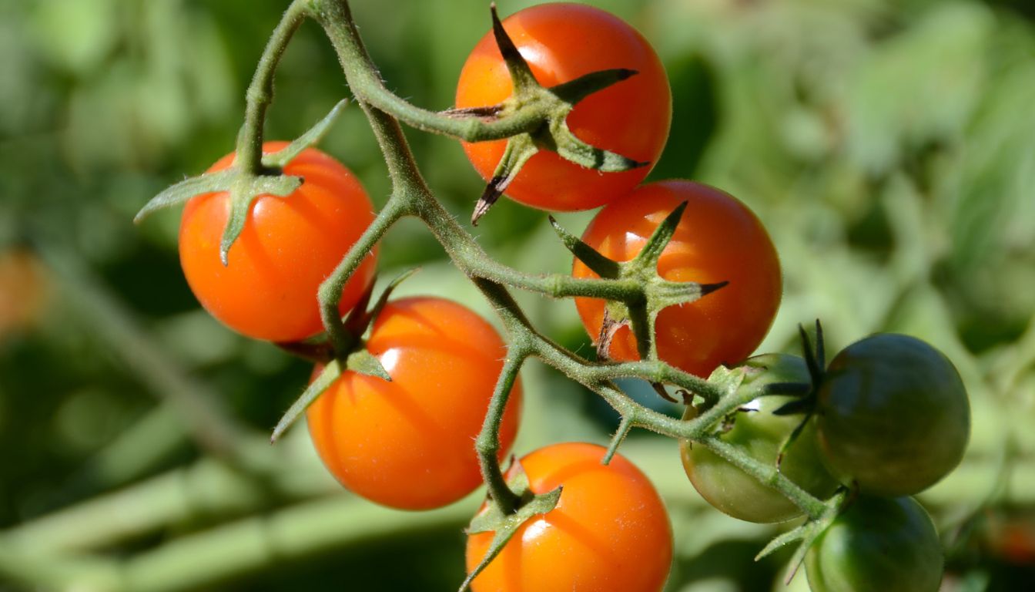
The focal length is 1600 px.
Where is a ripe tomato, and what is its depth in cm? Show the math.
Pixel: (414, 406)
Opposite edges: (363, 496), (470, 311)
Size in the image = √((470 - 363)² + (496 - 311)²) = 214 px
Real size ≈ 2.8 cm
Depth = focal length × real size / size in the image = 1600 × 2.8 / 214 = 20.9 cm
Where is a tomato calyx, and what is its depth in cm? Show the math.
Pixel: (545, 117)
Opposite edges: (475, 225), (581, 75)
Size in the image = √((581 - 475)² + (225 - 75)²) = 184 px
Real size ≈ 2.2 cm
Depth = focal length × real size / size in the image = 1600 × 2.2 / 184 = 19.1 cm
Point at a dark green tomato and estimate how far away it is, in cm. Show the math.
Pixel: (763, 449)
Opposite edges: (738, 517), (790, 356)
Size in the image = √((790 - 738)² + (517 - 356)²) = 169 px
Real size ≈ 2.1 cm
Depth = focal length × real size / size in the image = 1600 × 2.1 / 169 = 19.9 cm
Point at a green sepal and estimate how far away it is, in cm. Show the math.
Pixel: (186, 191)
Opposite edges: (132, 219), (235, 172)
Size in the image = √((235 - 132)² + (219 - 172)²) = 113 px
Real size ≈ 1.5 cm
Depth = focal length × real size / size in the image = 1600 × 1.5 / 113 = 21.2 cm
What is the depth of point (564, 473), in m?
0.209
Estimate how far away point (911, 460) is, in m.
0.184
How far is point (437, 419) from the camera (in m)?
0.212
